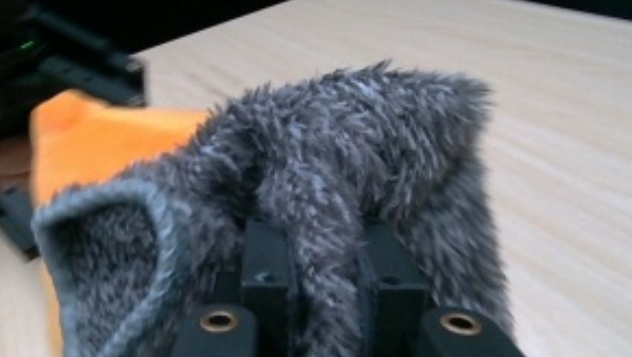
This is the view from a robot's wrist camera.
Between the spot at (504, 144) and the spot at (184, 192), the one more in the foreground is the spot at (184, 192).
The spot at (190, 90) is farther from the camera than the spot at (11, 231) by 11.3 in.
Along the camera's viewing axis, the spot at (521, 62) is 16.8 in out.
